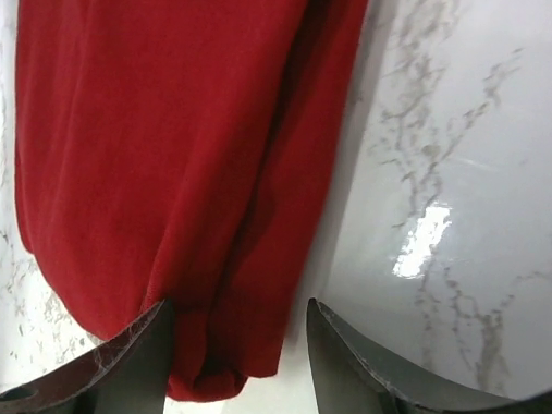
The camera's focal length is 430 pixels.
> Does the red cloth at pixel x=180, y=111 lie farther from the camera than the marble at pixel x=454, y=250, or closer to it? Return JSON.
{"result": "farther"}
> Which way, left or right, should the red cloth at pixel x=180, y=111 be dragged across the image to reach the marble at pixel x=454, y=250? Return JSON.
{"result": "right"}
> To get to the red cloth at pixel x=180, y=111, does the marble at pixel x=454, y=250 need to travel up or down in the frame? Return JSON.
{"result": "up"}
